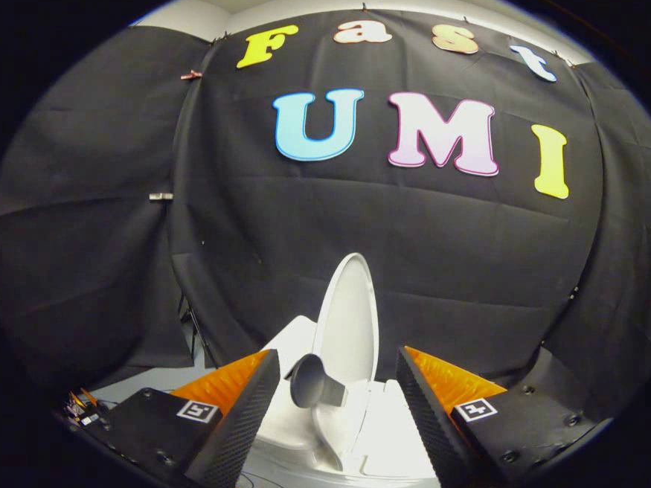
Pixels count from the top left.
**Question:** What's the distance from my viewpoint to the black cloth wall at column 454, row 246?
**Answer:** 67.5cm

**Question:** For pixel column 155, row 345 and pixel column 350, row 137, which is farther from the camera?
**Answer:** pixel column 155, row 345

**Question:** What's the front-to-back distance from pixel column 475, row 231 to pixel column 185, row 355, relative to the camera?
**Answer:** 37.9cm

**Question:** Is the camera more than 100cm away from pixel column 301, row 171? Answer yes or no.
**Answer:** no

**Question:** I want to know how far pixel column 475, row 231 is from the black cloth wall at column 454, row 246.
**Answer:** 8.6cm

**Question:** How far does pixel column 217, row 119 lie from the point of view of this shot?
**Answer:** 80.2cm

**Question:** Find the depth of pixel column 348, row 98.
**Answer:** 67.8cm

